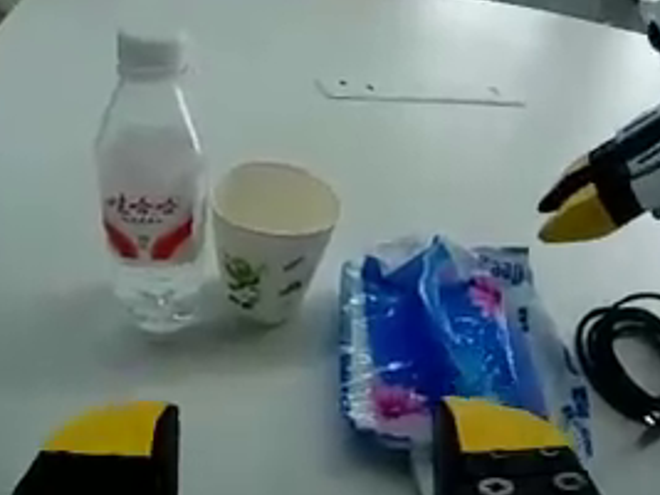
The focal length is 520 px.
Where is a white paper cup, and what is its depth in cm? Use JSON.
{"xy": [270, 238], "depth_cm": 26.6}
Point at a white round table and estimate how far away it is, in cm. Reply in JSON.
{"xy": [243, 60], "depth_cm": 65.4}
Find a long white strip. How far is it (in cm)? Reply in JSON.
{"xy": [421, 92], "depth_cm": 64.6}
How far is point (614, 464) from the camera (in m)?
0.242
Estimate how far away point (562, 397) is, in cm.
28.1
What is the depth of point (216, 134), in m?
0.493
